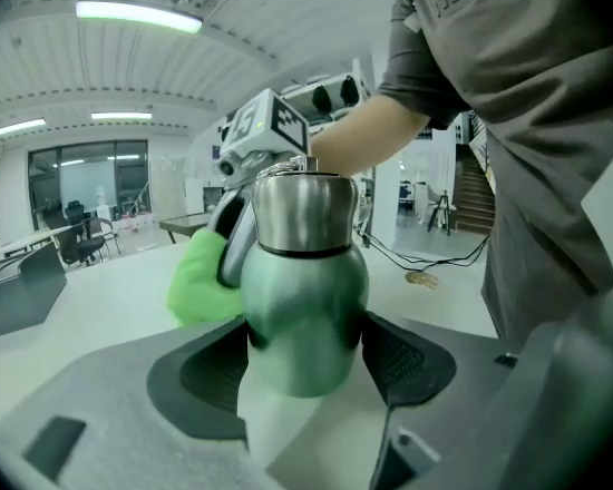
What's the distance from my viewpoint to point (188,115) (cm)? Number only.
294.6
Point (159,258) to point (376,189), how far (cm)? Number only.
173.5
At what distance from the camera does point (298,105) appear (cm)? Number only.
149.1
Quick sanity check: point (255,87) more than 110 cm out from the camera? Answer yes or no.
yes
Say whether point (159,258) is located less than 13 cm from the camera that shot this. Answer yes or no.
no
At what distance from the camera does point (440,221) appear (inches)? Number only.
104.3
